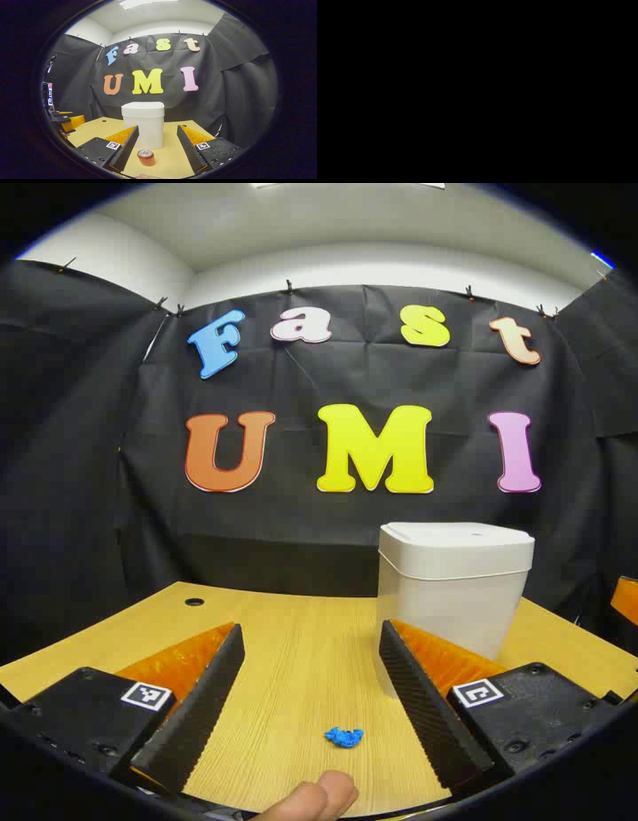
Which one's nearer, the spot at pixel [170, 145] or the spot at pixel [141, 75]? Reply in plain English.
Should be the spot at pixel [170, 145].
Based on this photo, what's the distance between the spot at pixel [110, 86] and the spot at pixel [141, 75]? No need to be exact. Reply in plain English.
Roughly 17 in in a straight line.
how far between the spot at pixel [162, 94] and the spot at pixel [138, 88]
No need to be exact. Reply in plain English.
About 11 in apart.
